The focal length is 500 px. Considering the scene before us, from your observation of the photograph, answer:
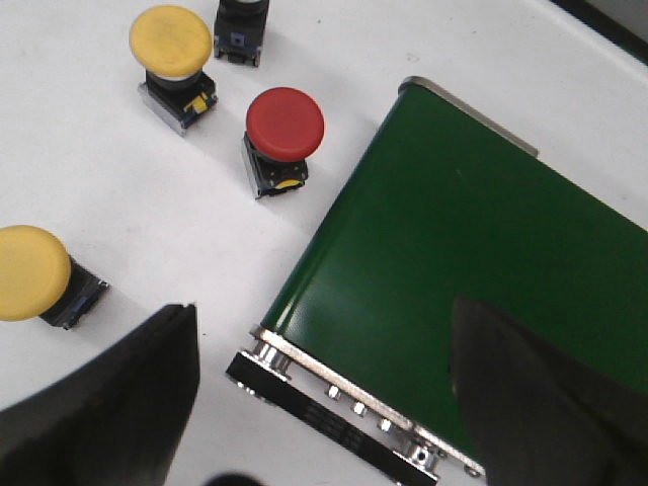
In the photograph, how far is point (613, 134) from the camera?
37.1 cm

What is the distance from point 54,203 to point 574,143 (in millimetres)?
344

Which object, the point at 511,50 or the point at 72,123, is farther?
the point at 511,50

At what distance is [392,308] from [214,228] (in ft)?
0.396

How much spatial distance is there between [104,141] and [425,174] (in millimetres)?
187

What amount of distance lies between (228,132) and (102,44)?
0.307ft

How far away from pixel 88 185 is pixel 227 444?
16.4 cm

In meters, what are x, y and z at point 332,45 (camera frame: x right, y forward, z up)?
(0.005, 0.342, 0.120)

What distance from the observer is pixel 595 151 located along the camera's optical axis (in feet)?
1.192

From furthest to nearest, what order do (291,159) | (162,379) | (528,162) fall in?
(528,162), (291,159), (162,379)

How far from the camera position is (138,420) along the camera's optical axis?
3.31 inches

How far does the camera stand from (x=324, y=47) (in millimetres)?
340

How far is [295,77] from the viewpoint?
33.0 cm

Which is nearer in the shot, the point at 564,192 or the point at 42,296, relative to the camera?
the point at 42,296

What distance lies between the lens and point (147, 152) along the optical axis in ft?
0.976

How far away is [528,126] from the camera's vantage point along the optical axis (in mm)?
356

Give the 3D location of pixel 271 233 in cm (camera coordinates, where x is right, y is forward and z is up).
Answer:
(-3.2, 30.0, -0.8)

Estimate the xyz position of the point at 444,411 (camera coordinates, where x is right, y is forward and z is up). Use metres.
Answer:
(0.054, 0.226, -0.087)

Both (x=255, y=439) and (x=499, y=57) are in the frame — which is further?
(x=499, y=57)

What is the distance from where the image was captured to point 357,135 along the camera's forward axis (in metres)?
0.328

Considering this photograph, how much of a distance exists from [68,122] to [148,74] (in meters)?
0.061

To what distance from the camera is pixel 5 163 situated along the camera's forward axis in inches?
10.99

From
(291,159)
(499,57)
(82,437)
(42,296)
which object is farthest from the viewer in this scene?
(499,57)
